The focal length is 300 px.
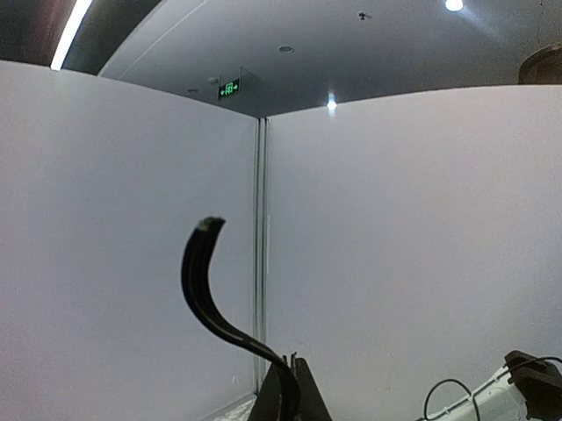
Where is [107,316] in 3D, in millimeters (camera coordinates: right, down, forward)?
(-403, 224, 559)

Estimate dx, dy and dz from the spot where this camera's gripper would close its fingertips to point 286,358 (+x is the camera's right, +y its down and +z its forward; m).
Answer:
(0.000, 0.402, 0.786)

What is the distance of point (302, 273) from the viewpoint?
0.845 m

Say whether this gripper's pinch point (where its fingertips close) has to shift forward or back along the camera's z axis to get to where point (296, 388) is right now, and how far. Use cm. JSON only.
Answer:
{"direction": "back", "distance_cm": 2.0}

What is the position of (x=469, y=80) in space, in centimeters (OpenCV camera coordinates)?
(167.4, -124.8, 216.4)

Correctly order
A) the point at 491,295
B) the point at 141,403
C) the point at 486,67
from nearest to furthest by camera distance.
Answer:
1. the point at 491,295
2. the point at 141,403
3. the point at 486,67

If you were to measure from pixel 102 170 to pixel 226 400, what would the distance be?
2.561 feet

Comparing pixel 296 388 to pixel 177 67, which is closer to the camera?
pixel 296 388

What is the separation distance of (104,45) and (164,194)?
2647mm

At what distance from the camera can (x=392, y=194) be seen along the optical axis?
67.9 cm

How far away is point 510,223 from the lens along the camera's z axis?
0.504 meters

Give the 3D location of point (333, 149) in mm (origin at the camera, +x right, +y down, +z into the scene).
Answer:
(126, -180, 779)

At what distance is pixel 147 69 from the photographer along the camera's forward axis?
97.04 inches

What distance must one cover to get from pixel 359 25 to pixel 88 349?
7.503 ft

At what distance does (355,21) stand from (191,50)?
1371mm

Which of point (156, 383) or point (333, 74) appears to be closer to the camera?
point (156, 383)

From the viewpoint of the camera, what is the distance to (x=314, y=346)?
81.5 cm

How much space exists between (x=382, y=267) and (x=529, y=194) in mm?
388

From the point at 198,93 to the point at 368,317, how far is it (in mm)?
3133

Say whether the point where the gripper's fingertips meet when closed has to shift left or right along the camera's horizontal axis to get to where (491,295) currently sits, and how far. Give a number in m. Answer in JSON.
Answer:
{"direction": "right", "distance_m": 0.446}

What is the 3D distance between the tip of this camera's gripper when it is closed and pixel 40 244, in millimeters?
606

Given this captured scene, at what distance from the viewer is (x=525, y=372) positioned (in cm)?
28.8

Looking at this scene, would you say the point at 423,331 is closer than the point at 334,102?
Yes

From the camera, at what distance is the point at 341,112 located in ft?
2.495

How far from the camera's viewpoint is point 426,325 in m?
0.618

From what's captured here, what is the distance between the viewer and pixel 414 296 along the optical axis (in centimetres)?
64.2

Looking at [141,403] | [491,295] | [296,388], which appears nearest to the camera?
[296,388]
